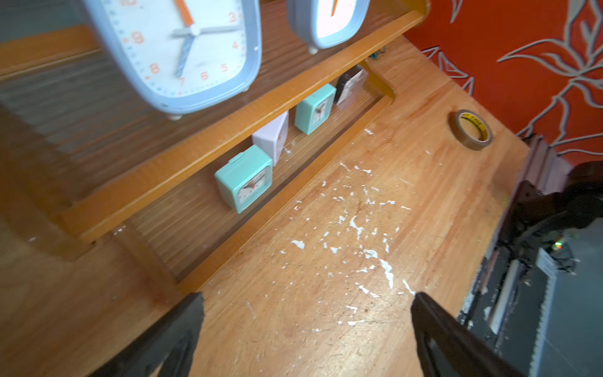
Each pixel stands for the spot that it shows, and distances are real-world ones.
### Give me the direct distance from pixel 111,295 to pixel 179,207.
About 10.4 cm, straight-line.

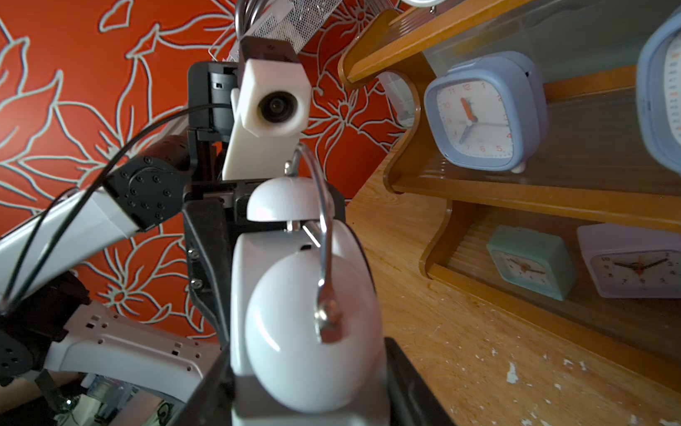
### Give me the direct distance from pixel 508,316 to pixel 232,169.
About 34.9 cm, straight-line.

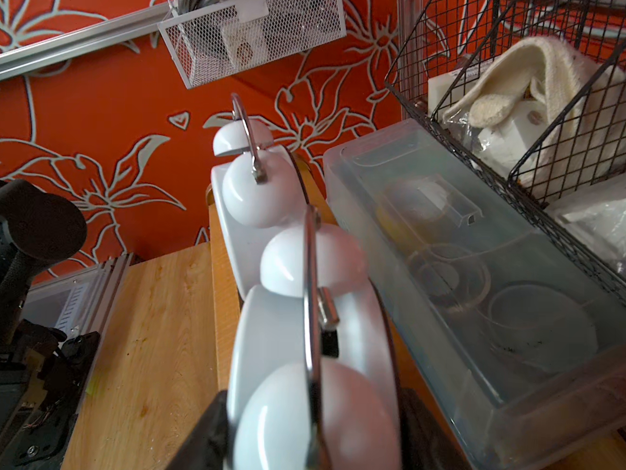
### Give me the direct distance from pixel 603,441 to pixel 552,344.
About 19.7 cm, straight-line.

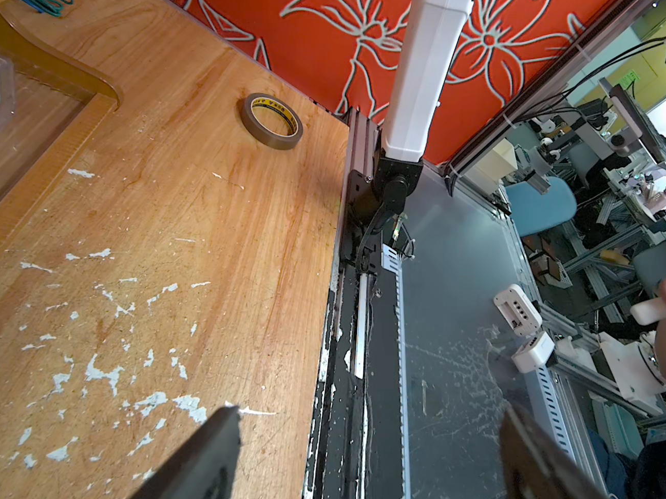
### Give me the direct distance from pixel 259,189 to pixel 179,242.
About 13.6 cm, straight-line.

